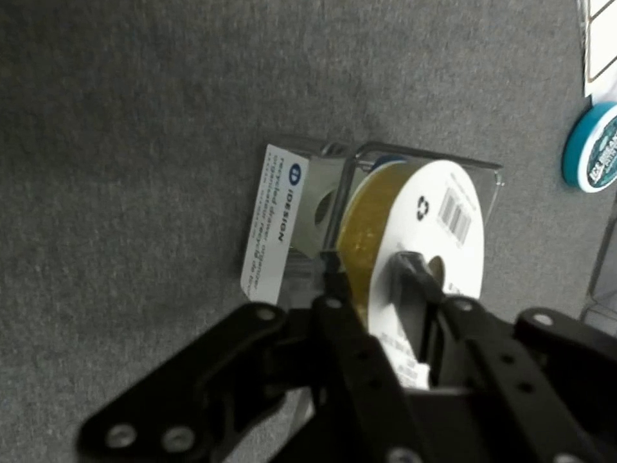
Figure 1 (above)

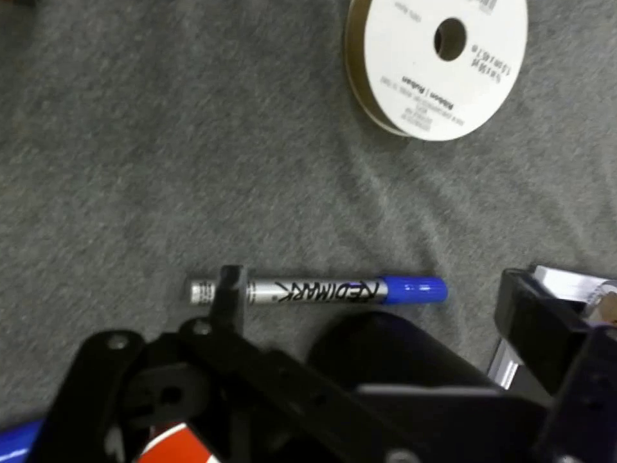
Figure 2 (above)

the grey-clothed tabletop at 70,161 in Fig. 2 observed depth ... 8.0 in
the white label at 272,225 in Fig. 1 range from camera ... 9.1 in
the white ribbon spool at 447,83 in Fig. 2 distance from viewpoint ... 9.9 in
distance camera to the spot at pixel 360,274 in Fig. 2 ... 11.3 in
